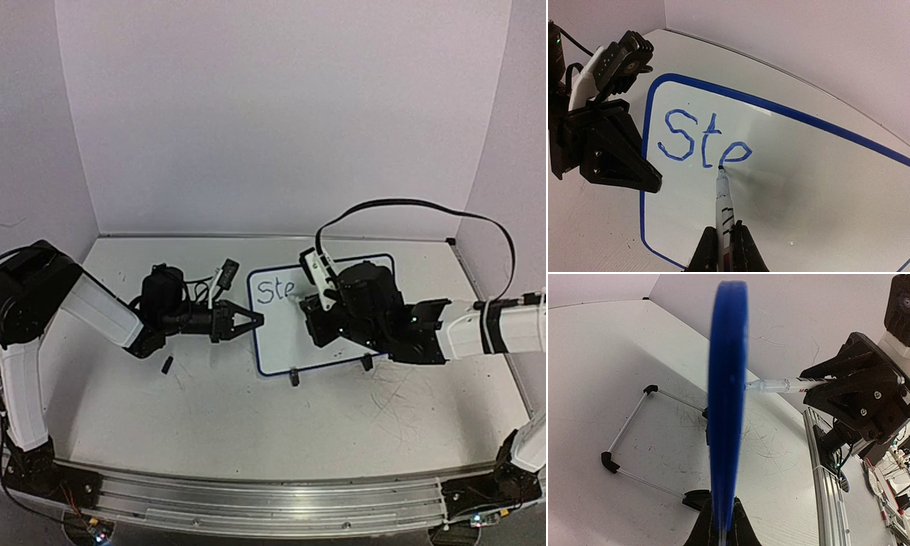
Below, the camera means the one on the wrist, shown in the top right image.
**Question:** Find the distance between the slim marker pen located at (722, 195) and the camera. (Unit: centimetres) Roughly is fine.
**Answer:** It's about 11 centimetres away.

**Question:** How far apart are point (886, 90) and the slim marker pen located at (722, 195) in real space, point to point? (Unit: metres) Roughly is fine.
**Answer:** ~0.51 metres

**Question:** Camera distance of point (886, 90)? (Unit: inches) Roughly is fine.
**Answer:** Somewhere near 15 inches.

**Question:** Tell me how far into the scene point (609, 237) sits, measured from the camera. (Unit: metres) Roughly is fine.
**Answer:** Approximately 0.23 metres.

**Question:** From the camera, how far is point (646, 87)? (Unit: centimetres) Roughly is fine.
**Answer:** Maybe 43 centimetres.

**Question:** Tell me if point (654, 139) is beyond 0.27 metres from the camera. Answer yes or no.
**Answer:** no

